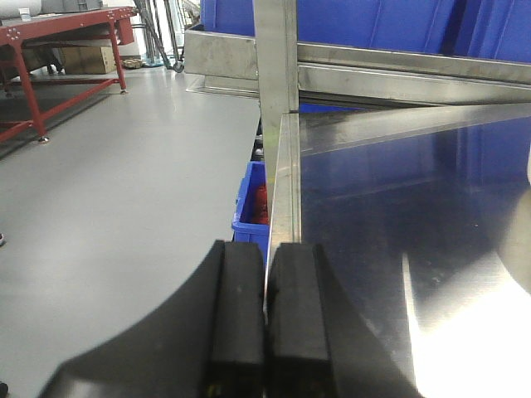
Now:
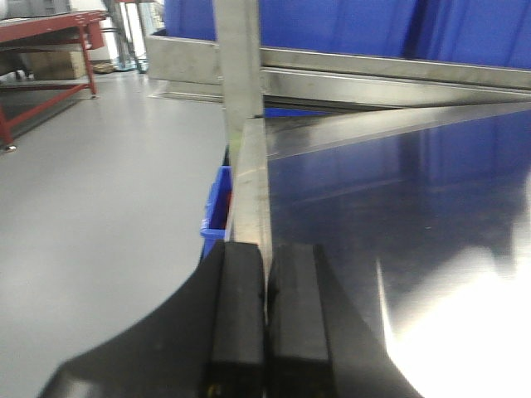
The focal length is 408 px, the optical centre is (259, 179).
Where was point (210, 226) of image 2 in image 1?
[241, 220]
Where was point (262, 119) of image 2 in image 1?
[297, 115]
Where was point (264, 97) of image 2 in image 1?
[299, 92]
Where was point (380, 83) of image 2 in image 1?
[418, 80]
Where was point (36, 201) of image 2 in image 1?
[68, 192]
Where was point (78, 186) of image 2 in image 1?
[108, 179]
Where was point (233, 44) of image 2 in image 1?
[271, 39]
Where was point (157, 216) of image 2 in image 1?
[183, 210]
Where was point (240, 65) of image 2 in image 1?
[277, 61]
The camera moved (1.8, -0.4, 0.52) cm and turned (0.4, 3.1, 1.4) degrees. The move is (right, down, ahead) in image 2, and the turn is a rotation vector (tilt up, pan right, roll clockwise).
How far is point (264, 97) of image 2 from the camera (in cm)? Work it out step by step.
Same point in image 1: (299, 92)
Lens distortion: small
Without the rotation = (299, 92) rotated by (-0.4, -3.1, -1.4) degrees = (275, 95)
Disparity in x = 275 − 264 = 11 px
Pixels from centre = 275 − 259 = 16 px
Depth = (focal length × move right − pixels from centre × move ahead) ÷ disparity = (408 × 1.8 − 16 × 0.52) ÷ 11 = (734.4 − 8.32) ÷ 11 = 726.08 ÷ 11 = 66.0 cm
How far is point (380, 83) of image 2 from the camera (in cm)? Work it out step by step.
Same point in image 1: (418, 80)
Lens distortion: small
Without the rotation = (418, 80) rotated by (-0.4, -3.1, -1.4) degrees = (390, 81)
Disparity in x = 390 − 380 = 10 px
Pixels from centre = 390 − 259 = 131 px
Depth = (focal length × move right − pixels from centre × move ahead) ÷ disparity = (408 × 1.8 − 131 × 0.52) ÷ 10 = (734.4 − 68.12) ÷ 10 = 666.28 ÷ 10 = 66.6 cm
